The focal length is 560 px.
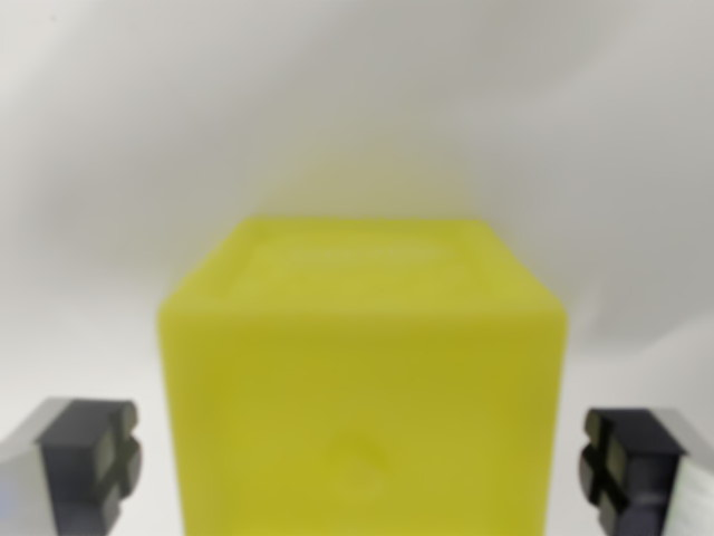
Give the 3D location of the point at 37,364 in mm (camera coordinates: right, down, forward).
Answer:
(-77, 22, 133)

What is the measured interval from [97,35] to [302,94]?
41mm

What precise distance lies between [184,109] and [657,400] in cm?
12.6

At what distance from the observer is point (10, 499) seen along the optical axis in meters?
0.082

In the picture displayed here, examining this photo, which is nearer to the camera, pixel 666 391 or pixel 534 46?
pixel 534 46

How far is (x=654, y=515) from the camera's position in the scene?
0.299 ft

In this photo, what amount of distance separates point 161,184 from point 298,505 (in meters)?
0.073

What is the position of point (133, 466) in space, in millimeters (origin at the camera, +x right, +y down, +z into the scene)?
(-42, 36, 103)

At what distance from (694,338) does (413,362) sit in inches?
3.47

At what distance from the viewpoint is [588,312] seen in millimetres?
129

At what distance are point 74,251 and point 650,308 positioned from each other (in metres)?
0.129

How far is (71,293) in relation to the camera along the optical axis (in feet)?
0.420

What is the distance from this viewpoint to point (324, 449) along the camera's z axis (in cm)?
8.0

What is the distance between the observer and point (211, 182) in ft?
0.395

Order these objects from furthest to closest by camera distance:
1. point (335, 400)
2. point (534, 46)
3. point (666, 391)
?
point (666, 391) > point (534, 46) > point (335, 400)

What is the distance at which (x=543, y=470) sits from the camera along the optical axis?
8.2 centimetres

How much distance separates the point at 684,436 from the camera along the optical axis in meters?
0.095

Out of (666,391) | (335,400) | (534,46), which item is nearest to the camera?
(335,400)

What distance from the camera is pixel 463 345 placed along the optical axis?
0.076 meters

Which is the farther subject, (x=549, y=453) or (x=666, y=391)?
(x=666, y=391)

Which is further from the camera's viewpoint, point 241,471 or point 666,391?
point 666,391

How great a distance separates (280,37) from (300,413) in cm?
7.4

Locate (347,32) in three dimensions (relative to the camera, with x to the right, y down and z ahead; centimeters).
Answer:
(-0.4, -4.7, 11.2)
